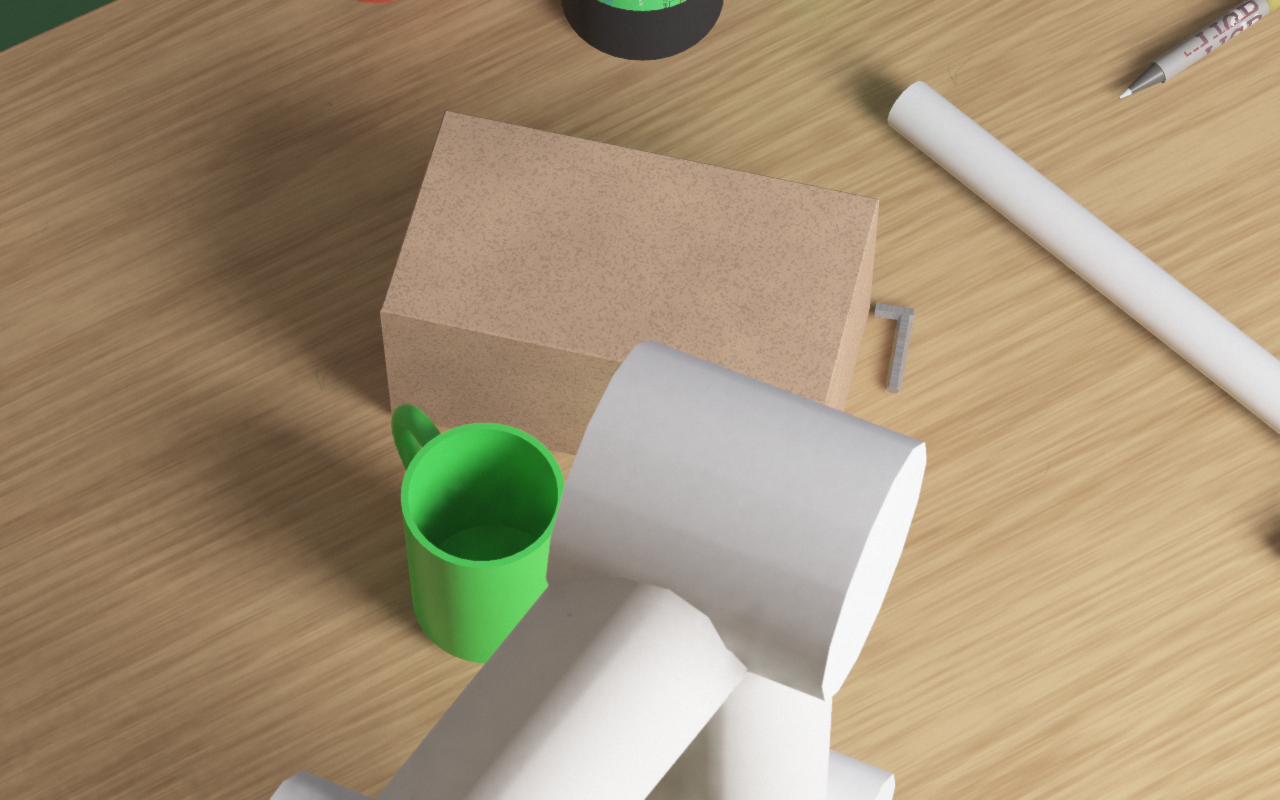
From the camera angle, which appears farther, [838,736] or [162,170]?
[162,170]

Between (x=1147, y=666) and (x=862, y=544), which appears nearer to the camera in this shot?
(x=862, y=544)

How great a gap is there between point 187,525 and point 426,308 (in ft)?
0.491

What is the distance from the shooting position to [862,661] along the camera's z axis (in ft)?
5.698

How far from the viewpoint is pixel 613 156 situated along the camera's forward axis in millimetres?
1754

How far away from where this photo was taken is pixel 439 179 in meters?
1.748

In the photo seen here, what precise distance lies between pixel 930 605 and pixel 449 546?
0.678ft

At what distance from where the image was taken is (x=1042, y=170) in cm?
185.7

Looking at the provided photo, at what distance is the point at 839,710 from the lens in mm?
1726

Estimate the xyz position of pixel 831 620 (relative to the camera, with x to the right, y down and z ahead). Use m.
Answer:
(0.057, 0.065, 1.216)

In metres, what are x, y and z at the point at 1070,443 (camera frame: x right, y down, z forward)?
(0.187, 0.019, 1.788)

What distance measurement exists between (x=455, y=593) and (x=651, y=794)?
0.275m

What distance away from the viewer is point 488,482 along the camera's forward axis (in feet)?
5.680

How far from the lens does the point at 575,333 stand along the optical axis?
1711 millimetres

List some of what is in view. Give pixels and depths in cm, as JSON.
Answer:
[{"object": "box", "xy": [611, 273], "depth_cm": 172.5}, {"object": "hex key", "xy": [898, 342], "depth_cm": 180.6}]

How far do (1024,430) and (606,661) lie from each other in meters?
0.590

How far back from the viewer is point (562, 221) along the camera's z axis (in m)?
1.738
